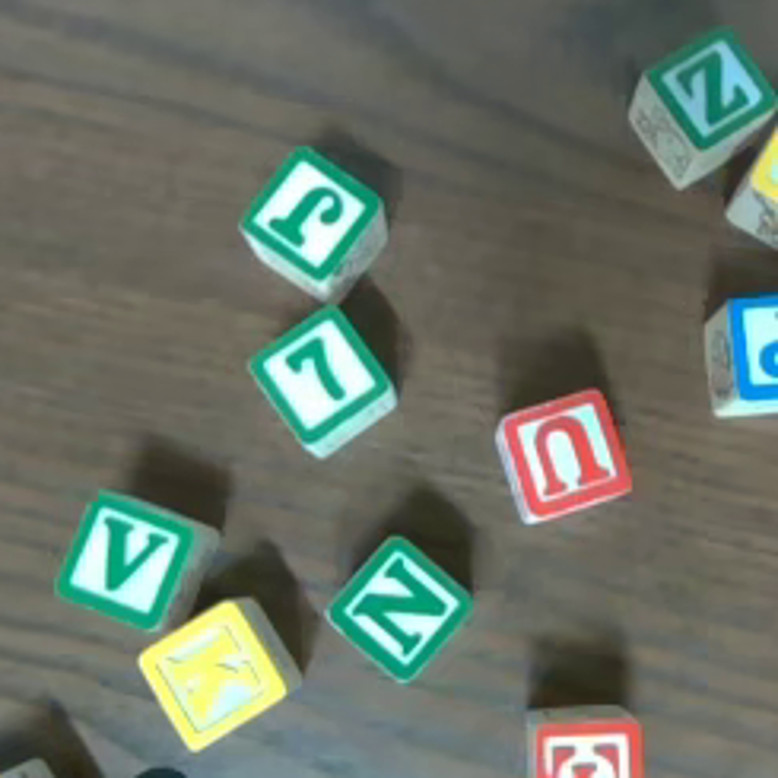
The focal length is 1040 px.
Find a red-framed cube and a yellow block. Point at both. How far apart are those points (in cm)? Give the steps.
Red-framed cube: at (557, 436), depth ≈ 28.6 cm
Yellow block: at (220, 668), depth ≈ 27.4 cm
Difference across the image ≈ 10.9 cm
Depth difference = 28.6 - 27.4 = 1.2 cm
Straight-line distance = √(difference across the image² + depth difference²) = √(10.9² + 1.2²) = 11.0 cm
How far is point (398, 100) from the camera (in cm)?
32.4
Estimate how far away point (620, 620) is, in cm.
31.2
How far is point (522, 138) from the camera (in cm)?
32.5
